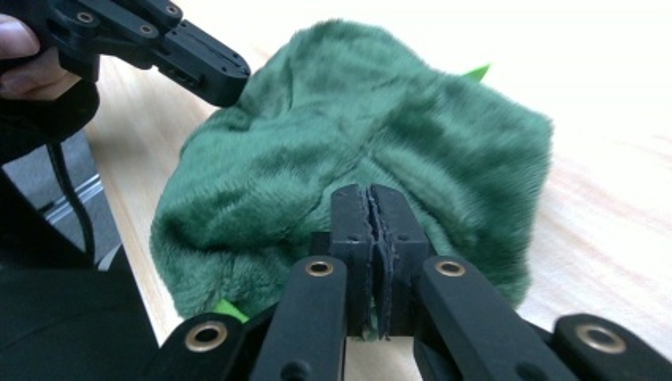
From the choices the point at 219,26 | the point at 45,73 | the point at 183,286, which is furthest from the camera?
the point at 219,26

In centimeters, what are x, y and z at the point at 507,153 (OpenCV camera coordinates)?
(5.8, -1.2, 11.5)

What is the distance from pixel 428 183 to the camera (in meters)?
0.106

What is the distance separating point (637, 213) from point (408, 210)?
0.407 feet

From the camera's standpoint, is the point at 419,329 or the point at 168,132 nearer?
the point at 419,329

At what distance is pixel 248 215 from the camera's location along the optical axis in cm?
10.5

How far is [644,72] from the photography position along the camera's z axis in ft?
0.605

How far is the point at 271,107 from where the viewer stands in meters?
0.175

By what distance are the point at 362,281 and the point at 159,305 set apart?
5.67 inches

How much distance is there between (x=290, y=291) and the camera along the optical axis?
0.062 metres

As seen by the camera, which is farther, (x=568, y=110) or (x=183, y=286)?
(x=568, y=110)

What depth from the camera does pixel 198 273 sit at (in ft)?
0.343

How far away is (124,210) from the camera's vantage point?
224mm

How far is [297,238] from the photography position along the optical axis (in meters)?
0.108

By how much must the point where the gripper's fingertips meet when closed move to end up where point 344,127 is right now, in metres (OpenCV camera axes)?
(-0.005, -0.032, 0.031)

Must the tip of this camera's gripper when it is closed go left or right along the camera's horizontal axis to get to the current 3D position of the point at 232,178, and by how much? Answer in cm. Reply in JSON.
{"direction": "left", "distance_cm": 4.3}

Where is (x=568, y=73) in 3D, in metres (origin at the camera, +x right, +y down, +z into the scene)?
(0.134, -0.067, 0.196)

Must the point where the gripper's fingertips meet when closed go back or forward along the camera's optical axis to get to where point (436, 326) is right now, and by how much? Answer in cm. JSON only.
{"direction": "back", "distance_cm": 5.1}

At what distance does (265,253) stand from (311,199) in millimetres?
23

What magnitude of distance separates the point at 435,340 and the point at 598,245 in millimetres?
120

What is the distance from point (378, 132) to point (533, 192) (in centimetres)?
5.4

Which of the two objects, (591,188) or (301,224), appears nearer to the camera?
(301,224)

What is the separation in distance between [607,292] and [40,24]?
271 mm

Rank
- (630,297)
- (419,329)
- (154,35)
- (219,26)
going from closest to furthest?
(419,329)
(630,297)
(154,35)
(219,26)

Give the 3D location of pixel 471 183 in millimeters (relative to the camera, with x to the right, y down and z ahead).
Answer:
(40, -2, 101)

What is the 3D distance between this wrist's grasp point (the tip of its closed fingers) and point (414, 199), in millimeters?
18

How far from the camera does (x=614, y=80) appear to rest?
0.610 feet
